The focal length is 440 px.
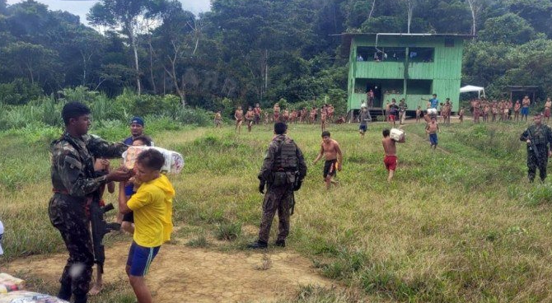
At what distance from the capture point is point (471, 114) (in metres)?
28.6

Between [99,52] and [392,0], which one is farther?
[392,0]

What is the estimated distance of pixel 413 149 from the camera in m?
13.7

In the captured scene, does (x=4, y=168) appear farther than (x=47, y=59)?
No

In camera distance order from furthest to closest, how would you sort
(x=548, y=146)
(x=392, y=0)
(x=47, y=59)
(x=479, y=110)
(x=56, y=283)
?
(x=392, y=0), (x=47, y=59), (x=479, y=110), (x=548, y=146), (x=56, y=283)

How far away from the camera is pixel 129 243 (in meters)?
5.75

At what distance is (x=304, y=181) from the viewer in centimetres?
921

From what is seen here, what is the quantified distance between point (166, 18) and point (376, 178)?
2930 centimetres

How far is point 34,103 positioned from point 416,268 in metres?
27.2

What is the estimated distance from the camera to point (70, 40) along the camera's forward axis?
33737mm

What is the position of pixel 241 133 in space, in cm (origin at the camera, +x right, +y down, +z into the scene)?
(-151, -79, 1936)

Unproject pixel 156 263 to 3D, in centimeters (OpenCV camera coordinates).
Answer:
(-134, 126, 494)

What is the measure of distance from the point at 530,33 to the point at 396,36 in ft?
62.9

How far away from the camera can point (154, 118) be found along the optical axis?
24.8m

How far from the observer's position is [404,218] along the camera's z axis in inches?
244

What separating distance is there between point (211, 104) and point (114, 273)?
31401 millimetres

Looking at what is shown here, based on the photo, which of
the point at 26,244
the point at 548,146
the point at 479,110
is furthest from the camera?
the point at 479,110

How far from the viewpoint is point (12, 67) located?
1220 inches

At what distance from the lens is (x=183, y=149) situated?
42.4 ft

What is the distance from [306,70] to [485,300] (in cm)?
3497

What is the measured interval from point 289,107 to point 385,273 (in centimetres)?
2890

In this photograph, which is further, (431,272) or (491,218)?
(491,218)

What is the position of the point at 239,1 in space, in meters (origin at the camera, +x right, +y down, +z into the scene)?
(-3.17, -13.04, 37.63)
